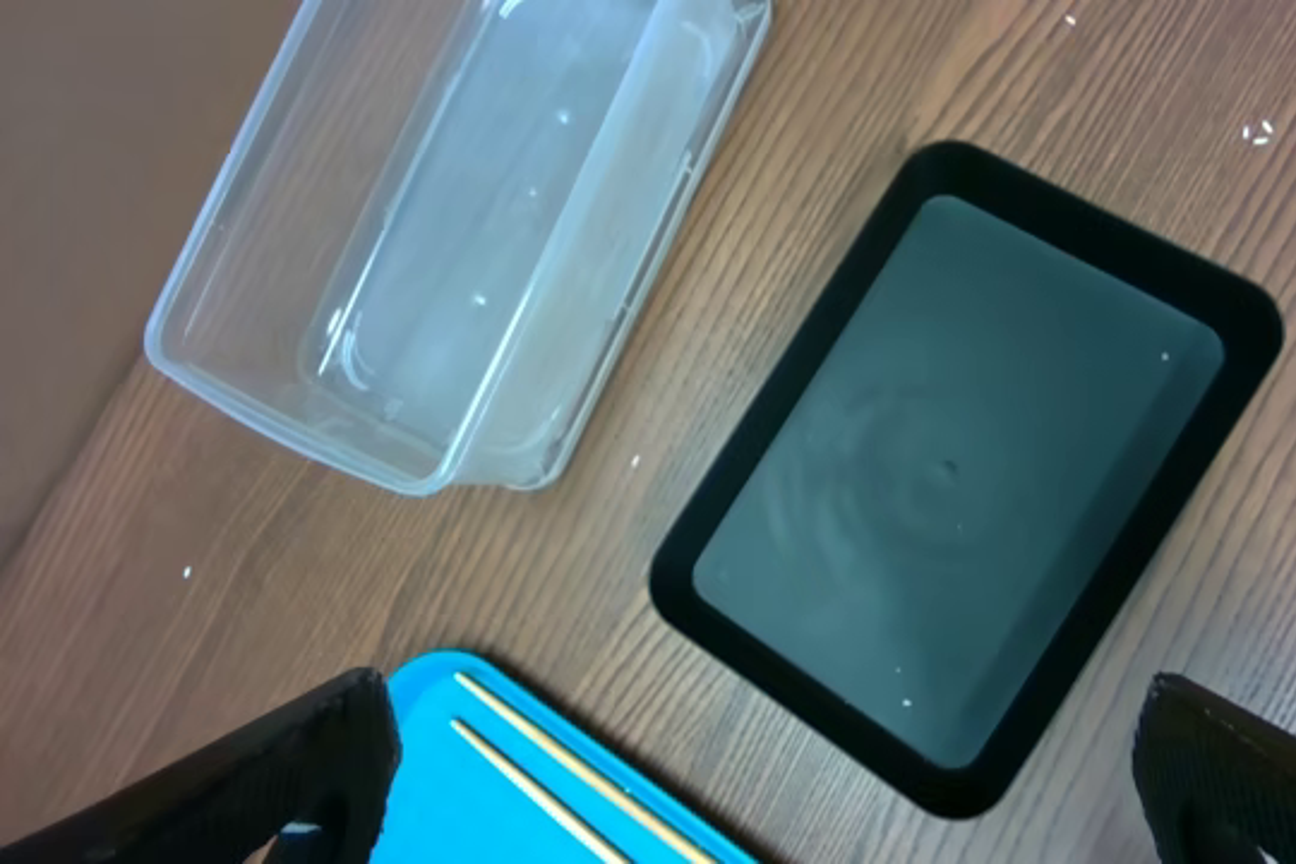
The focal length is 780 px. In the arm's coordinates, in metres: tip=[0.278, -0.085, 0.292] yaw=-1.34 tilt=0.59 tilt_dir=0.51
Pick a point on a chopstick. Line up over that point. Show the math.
Chopstick: at (637, 807)
Going straight down, the gripper lands at: (872, 580)
Gap right in the image ≈ -0.117 m
Gap up in the image ≈ -0.114 m
Image right, in the arm's axes = (cos(yaw), sin(yaw)) = (cos(-1.34), sin(-1.34)) = (0.229, -0.973)
Image up, in the arm's axes = (-sin(yaw), cos(yaw)) = (0.973, 0.229)
Move = gap right · image right + gap up · image up = -0.117 · (0.229, -0.973) + (-0.114) · (0.973, 0.229) = (-0.138, 0.088) m
Goal = tip + move = (0.278, -0.085) + (-0.138, 0.088) = (0.140, 0.003) m
Distance to move = √((-0.138)² + 0.088²) = 0.164 m
Already lined up (within 0.02 m)? 0.164 ≥ 0.02, so no
